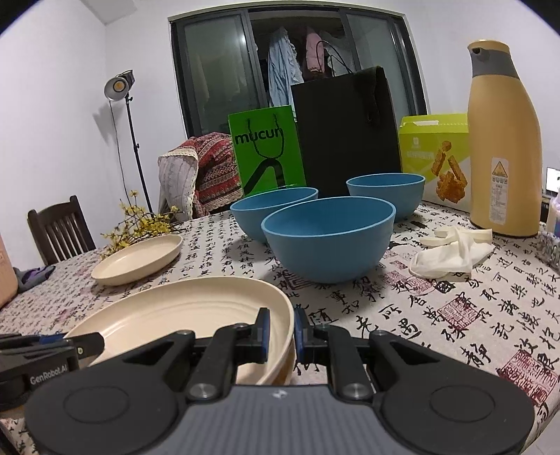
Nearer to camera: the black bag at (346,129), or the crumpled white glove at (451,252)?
crumpled white glove
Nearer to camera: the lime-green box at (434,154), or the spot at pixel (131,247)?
lime-green box at (434,154)
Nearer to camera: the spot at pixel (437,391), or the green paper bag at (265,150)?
spot at pixel (437,391)
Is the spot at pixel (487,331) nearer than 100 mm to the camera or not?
no
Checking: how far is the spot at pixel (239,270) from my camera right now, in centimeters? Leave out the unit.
37.9
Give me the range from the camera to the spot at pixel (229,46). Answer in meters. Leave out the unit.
1.761
